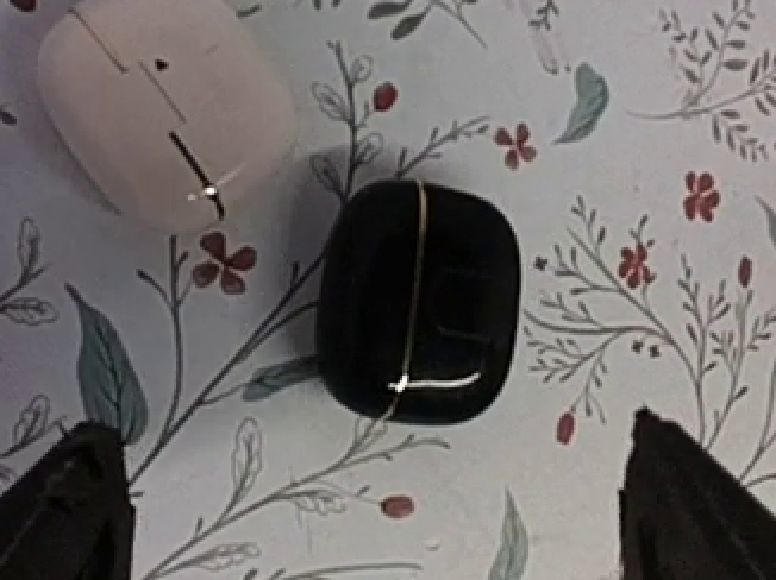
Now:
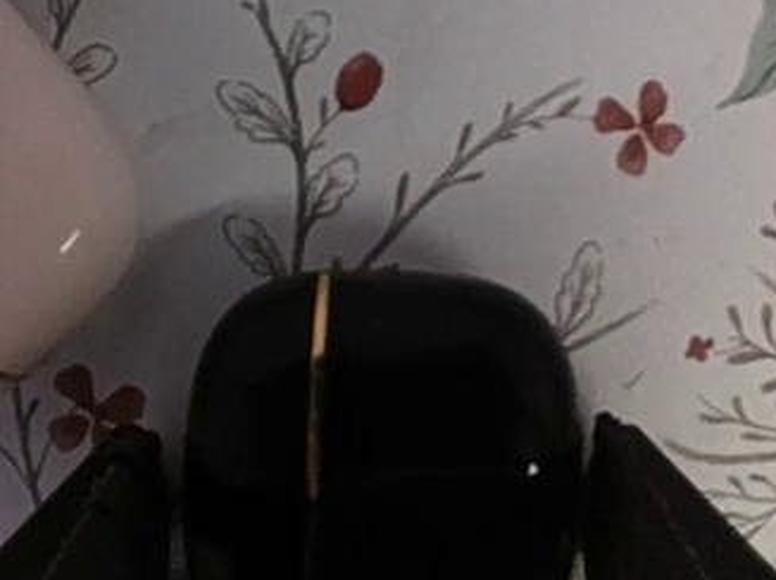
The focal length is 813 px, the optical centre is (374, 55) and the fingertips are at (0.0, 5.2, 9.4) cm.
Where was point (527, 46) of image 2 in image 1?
[465, 94]
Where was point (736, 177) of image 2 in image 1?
[560, 179]
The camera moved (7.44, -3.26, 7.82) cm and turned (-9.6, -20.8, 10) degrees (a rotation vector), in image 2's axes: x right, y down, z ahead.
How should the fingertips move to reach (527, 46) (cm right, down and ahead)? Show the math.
In image 1: (465, 94)
Lens distortion: small
Corrected for the turn = (465, 94) rotated by (9.6, 20.8, -10) degrees = (786, -94)
Shift in x = 786 − 527 = 259 px
Pixels from centre = 786 − 374 = 412 px
Depth = (focal length × move right − pixels from centre × move ahead) / shift = (813 × 7.44 − 412 × 7.82) / 259 = (6048.72 − 3221.84) / 259 = 2826.88 / 259 = 10.9 cm
Right of the camera = (x − centre x) × depth / focal length = (527 − 374) × 10.9 / 813 = 2.1 cm
Down from the camera = (y − centre y) × depth / focal length = (46 − 55) × 10.9 / 813 = -0.1 cm
Offset = (right, down, depth) − fingertips = (2.1, -0.1, 10.9) − (0.0, 5.2, 9.4) = (2.1, -5.3, 1.5) cm
If I closed now, would that point be between the fingertips? no
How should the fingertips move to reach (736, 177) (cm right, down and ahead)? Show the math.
In image 1: (560, 179)
Lens distortion: large, but it mostly cancels out here
Corrected for the turn = (560, 179) rotated by (9.6, 20.8, -10) degrees = (922, -18)
Shift in y = -18 − 177 = -195 px
Pixels from centre = -18 − 55 = -73 px
Depth = (focal length × move down − pixels from centre × move ahead) / shift = (813 × (-3.26) − (-73) × 7.82) / (-195) = (-2650.38 − (-570.86)) / (-195) = -2079.52 / (-195) = 10.7 cm
Right of the camera ≈ 5.2 cm
Down from the camera ≈ 1.7 cm
Offset = (right, down, depth) − fingertips = (5.2, 1.7, 10.7) − (0.0, 5.2, 9.4) = (5.2, -3.5, 1.3) cm
If I closed now, would that point be between the fingertips? no
